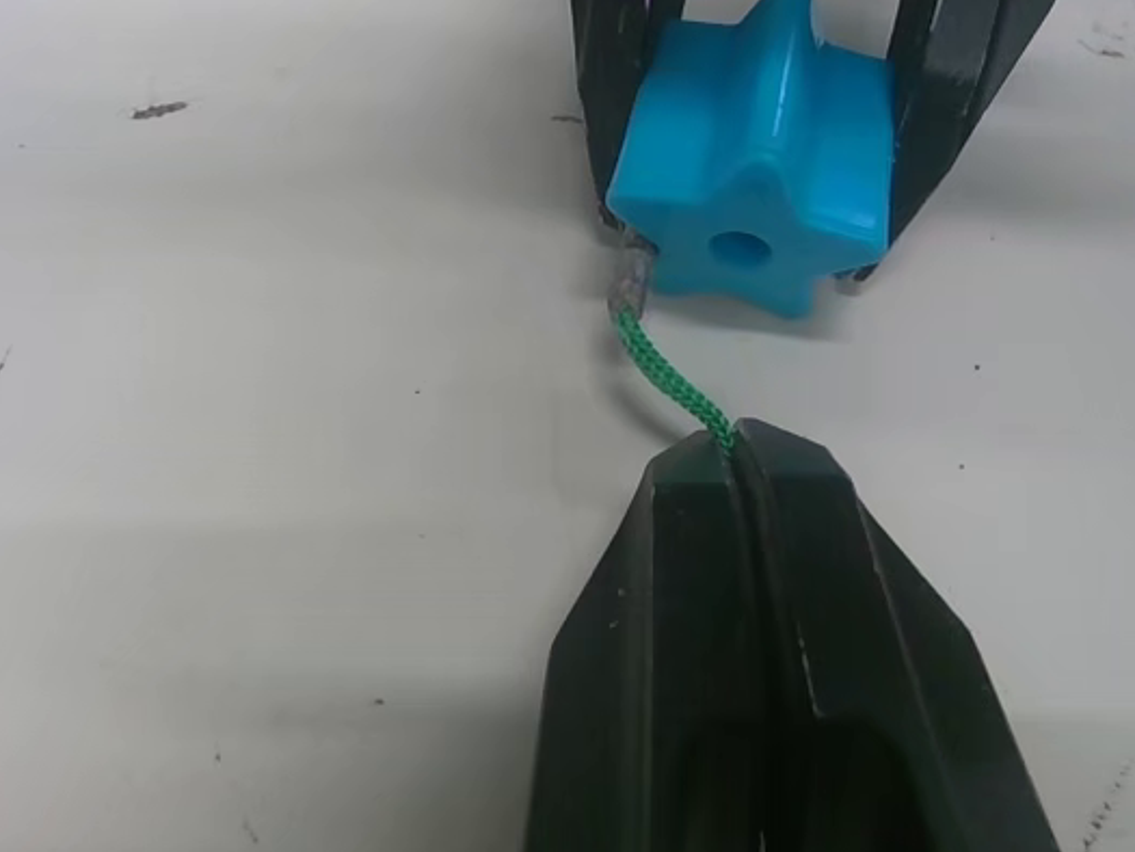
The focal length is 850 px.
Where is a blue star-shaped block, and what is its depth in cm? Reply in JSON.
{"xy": [755, 161], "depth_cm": 9.3}
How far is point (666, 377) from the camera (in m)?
0.105
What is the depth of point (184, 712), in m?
0.089
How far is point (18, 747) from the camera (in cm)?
8.7
